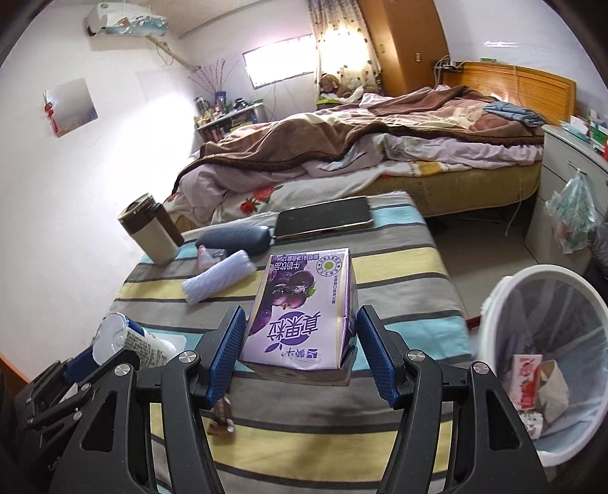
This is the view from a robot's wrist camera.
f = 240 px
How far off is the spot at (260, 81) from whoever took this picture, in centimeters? I'd say 223.0 cm.
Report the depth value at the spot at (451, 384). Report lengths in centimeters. That's 6.1 cm.
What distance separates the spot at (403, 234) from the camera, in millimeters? Roughly 300 mm from the viewpoint.
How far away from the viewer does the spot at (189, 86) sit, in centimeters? Close to 202.4 cm.
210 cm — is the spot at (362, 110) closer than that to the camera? Yes
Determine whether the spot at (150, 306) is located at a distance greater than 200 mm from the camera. Yes
